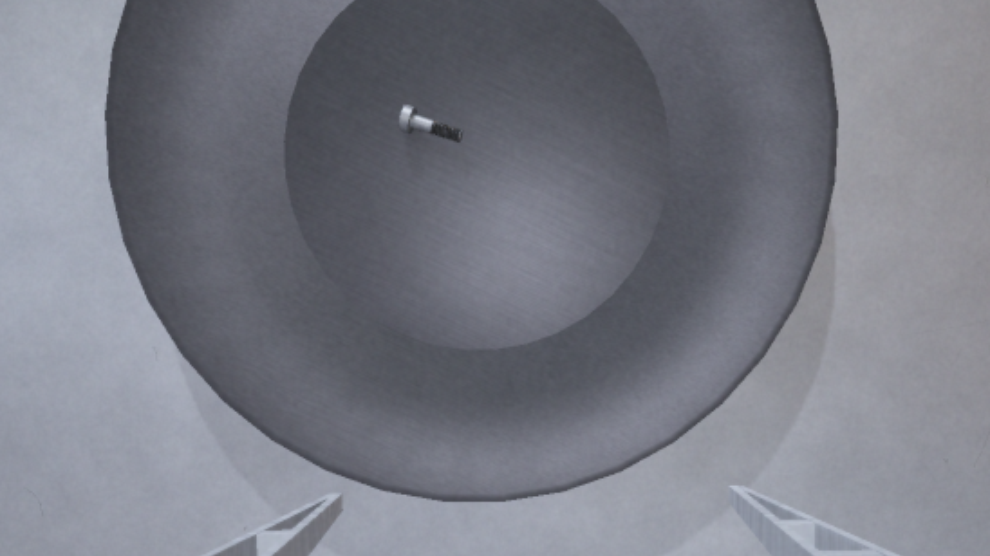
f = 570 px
What distance along the pointing axis separates the jaws from the bolt in millimetres?
Roughly 72mm.

does the plate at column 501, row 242 fall within 50mm of gripper tips
(yes/no)
No.

The bolt, relative to the gripper: left side or right side?
Left.

How far apart are the jaw tips and the point at column 884, row 15 in millimetres?
Roughly 212mm.

up or down, gripper frame, gripper line to the bolt, how far
I need it in millimetres.
Up: 108mm.

